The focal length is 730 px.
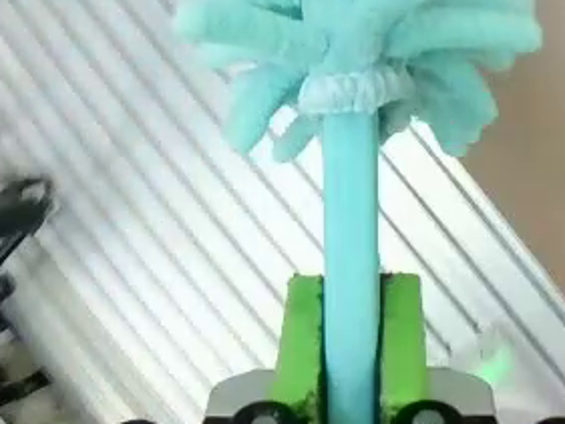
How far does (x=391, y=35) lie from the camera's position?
4.34 inches

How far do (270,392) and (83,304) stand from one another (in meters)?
0.623

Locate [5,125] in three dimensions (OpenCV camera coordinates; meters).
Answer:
(-0.273, -0.080, 0.677)

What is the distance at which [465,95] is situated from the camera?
4.74 inches

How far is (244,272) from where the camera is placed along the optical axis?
618mm

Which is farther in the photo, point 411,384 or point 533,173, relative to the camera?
point 533,173

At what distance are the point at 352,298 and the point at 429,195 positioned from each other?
0.428 m

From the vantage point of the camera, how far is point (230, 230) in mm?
613

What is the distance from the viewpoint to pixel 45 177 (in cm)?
67.5

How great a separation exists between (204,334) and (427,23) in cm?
57.1

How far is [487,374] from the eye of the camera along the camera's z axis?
21.83 inches

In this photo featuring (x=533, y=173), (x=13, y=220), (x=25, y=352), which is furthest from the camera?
(x=25, y=352)

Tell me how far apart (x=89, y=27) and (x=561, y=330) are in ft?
1.535

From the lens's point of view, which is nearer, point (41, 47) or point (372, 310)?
point (372, 310)

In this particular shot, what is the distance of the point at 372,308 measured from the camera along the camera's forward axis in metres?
0.121

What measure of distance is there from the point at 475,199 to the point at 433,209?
0.110ft

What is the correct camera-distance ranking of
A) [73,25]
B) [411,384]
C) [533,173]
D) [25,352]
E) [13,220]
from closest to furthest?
1. [411,384]
2. [533,173]
3. [13,220]
4. [73,25]
5. [25,352]

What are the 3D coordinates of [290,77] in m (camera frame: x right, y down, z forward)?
(0.001, -0.022, 0.118)

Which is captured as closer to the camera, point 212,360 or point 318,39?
point 318,39

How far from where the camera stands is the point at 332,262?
0.121 metres

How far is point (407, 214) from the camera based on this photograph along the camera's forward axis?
547 mm

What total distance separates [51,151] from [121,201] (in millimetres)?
88

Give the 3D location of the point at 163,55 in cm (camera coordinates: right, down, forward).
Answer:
(-10.0, -12.9, 59.1)
